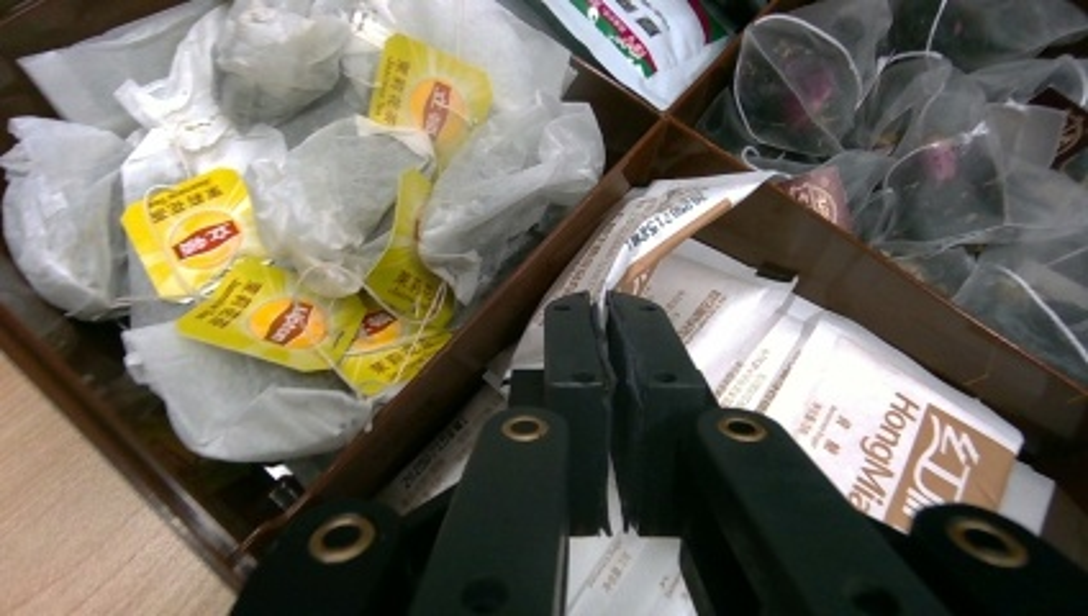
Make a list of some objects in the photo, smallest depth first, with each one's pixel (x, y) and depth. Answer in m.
brown divided tray: [229, 514]; 0.091 m
yellow tagged tea bag: [399, 281]; 0.122 m
yellow tagged tea bag: [260, 309]; 0.122 m
yellow tagged tea bag: [378, 360]; 0.123 m
yellow tagged tea bag: [186, 237]; 0.132 m
clear plastic pyramid bag: [1032, 293]; 0.133 m
clear plastic pyramid bag: [976, 186]; 0.138 m
yellow tagged tea bag: [427, 88]; 0.141 m
clear plastic pyramid bag: [801, 78]; 0.144 m
white green packet: [658, 50]; 0.150 m

